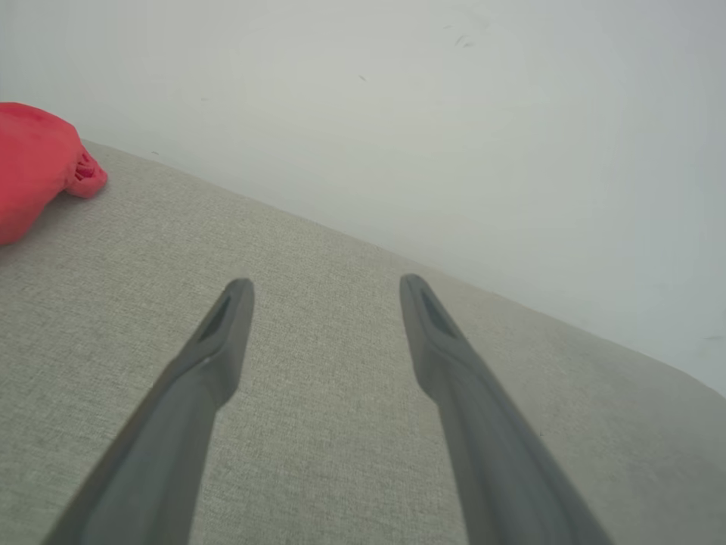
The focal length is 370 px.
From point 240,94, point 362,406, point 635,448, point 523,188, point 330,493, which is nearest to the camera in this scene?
point 330,493

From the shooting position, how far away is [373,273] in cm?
40.6

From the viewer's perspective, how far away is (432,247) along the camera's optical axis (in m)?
0.659

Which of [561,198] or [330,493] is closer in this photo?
[330,493]

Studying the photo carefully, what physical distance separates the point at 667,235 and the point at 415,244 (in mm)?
429

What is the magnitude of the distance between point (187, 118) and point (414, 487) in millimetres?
573

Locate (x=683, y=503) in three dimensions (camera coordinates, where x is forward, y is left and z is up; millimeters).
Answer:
(325, -281, -203)

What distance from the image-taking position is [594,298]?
0.714 metres

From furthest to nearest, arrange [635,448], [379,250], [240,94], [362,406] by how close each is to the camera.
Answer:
[240,94] > [379,250] > [635,448] > [362,406]

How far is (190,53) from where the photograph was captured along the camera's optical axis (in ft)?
1.632

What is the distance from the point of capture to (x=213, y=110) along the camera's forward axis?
540mm

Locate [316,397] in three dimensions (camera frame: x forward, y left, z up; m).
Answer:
(0.250, 0.031, -0.083)

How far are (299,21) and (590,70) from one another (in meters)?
0.404

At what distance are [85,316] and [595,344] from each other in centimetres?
57.9

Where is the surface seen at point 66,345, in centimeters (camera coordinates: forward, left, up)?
(20.6, 17.4, -4.3)

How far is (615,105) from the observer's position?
1.738 feet

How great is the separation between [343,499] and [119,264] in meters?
0.225

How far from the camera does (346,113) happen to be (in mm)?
541

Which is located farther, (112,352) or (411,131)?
(411,131)

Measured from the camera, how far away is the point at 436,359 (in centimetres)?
8.0

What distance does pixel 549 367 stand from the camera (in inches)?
15.85

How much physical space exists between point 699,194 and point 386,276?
22.19 inches

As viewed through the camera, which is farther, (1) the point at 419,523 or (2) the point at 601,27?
(2) the point at 601,27
